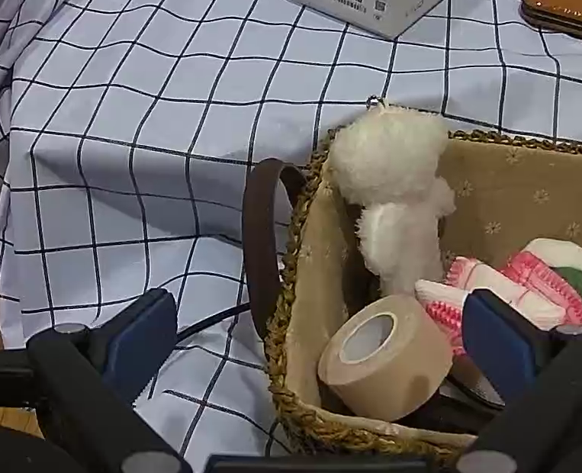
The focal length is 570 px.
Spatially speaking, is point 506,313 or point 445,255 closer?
point 506,313

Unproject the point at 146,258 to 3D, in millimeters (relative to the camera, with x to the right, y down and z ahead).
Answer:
(-91, 15, 351)

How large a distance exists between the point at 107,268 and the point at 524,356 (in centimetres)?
30.1

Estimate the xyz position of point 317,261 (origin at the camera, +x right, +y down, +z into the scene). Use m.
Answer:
(0.012, 0.011, 0.249)

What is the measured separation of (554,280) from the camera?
24.2cm

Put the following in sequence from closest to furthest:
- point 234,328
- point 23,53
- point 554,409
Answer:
point 554,409 → point 234,328 → point 23,53

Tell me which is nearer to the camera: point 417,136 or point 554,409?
point 554,409

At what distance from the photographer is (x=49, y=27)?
0.381 m

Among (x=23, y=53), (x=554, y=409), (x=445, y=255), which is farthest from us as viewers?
(x=23, y=53)

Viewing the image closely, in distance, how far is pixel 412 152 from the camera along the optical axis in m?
0.258

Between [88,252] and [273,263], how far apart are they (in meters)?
0.186

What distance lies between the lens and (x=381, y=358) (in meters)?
0.202

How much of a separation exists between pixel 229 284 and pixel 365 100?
5.03 inches

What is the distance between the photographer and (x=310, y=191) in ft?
0.871

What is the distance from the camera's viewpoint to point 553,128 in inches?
11.85

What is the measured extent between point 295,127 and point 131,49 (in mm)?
136

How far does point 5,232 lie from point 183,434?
0.717ft

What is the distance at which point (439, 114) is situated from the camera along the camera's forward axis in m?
0.305

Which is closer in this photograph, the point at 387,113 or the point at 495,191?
the point at 387,113

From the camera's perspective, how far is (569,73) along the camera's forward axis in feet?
1.000

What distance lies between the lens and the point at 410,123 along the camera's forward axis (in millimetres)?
262

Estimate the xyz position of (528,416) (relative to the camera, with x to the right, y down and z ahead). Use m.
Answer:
(0.033, 0.026, 0.072)

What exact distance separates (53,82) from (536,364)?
0.357m
